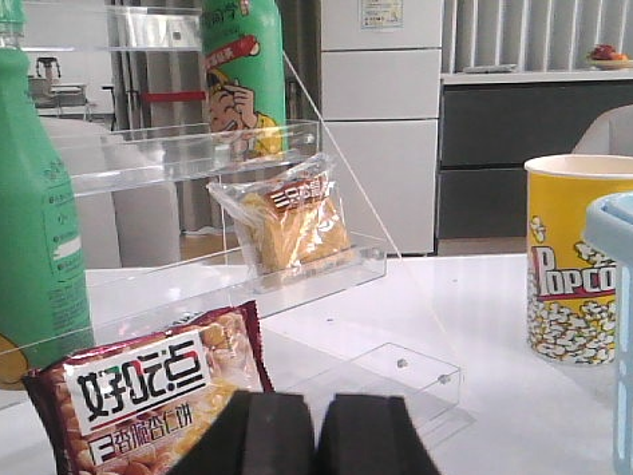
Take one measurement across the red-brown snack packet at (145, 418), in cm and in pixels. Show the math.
Real size ≈ 13.3 cm
Opposite edges: (53, 449), (267, 378)
Apparent size = √((267 − 53)² + (449 − 378)²) = 225 px
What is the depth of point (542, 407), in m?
0.54
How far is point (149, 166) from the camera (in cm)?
46.2
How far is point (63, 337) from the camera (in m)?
0.37
